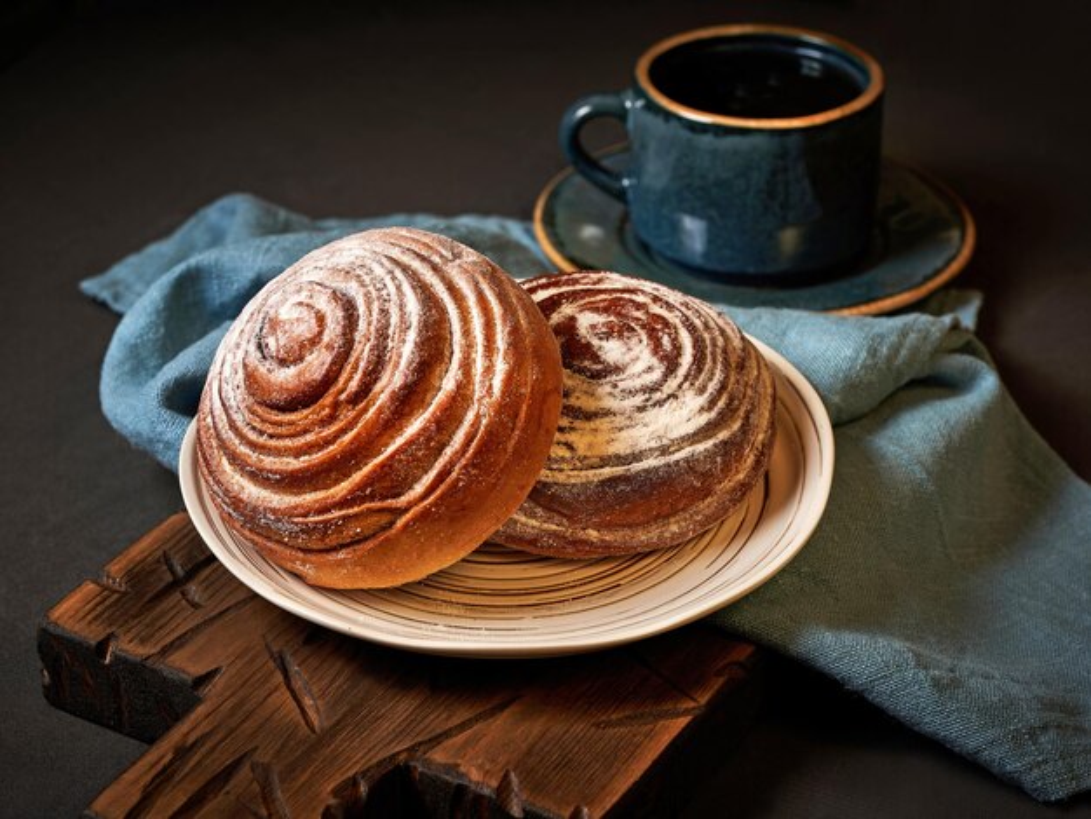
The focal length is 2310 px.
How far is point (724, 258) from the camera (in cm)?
82.1
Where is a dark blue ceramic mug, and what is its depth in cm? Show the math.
Location: (745, 150)
Edge pixels: (560, 133), (880, 157)
Span in the image = sqrt((880 - 560)^2 + (157 - 133)^2) = 321 px
True span ≈ 11.4 cm
Depth = focal length * true span / span in the image = 2310 * 11.4 / 321 = 82.0 cm
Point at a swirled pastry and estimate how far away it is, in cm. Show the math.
Location: (379, 410)
Edge pixels: (236, 532), (518, 288)
Span in the image = sqrt((518 - 236)^2 + (532 - 288)^2) = 373 px
True span ≈ 10.3 cm
Depth = focal length * true span / span in the image = 2310 * 10.3 / 373 = 63.8 cm
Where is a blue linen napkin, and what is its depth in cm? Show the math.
Location: (884, 544)
Edge pixels: (131, 258), (1086, 607)
Span in the image = sqrt((1086 - 131)^2 + (607 - 258)^2) = 1017 px
True span ≈ 32.3 cm
Depth = focal length * true span / span in the image = 2310 * 32.3 / 1017 = 73.4 cm
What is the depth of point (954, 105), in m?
1.024
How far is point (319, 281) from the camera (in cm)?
65.8
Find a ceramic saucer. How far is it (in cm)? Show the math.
Location: (868, 286)
Edge pixels: (537, 234), (969, 255)
Span in the image = sqrt((969 - 537)^2 + (255 - 234)^2) = 433 px
True span ≈ 15.9 cm
Depth = focal length * true span / span in the image = 2310 * 15.9 / 433 = 84.8 cm
